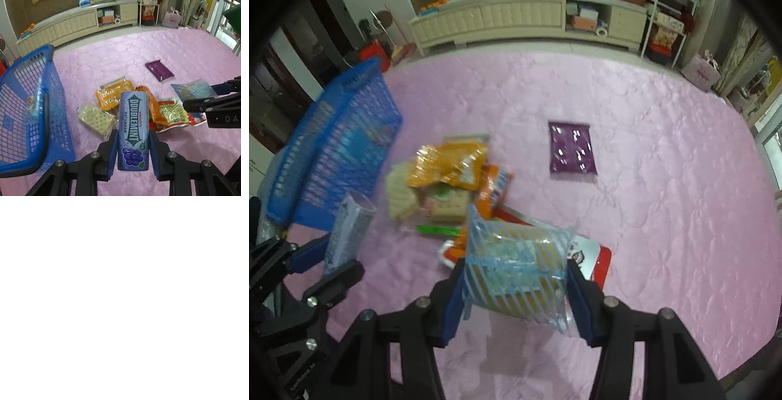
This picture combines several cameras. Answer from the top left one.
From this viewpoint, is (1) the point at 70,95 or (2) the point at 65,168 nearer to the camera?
(2) the point at 65,168

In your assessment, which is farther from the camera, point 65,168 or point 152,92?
point 152,92

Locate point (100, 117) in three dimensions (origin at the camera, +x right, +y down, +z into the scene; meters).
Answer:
(-0.037, 0.037, 0.223)

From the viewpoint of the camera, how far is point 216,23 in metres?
1.109

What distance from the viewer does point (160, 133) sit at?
21.3 cm

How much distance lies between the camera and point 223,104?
0.269ft

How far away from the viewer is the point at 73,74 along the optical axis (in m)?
0.330

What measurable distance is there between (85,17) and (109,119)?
147.0 cm

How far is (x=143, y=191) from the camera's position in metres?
0.154

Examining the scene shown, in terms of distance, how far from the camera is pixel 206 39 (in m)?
0.450

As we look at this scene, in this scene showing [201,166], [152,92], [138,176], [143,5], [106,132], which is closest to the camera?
[201,166]

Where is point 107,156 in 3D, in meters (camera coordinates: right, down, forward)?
(-0.010, 0.041, 0.077)

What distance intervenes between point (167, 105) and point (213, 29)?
6.524 feet

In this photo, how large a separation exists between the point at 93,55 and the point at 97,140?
0.926 ft

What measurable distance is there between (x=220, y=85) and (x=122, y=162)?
174mm

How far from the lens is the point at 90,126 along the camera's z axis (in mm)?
221

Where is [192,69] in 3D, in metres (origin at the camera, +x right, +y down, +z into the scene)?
(0.220, -0.092, 0.314)

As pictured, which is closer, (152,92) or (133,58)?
(152,92)

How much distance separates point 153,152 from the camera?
84mm

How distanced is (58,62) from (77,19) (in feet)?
3.850

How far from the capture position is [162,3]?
1.263 meters

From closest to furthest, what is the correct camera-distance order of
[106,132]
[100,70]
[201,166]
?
1. [201,166]
2. [106,132]
3. [100,70]

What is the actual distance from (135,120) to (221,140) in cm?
23.3
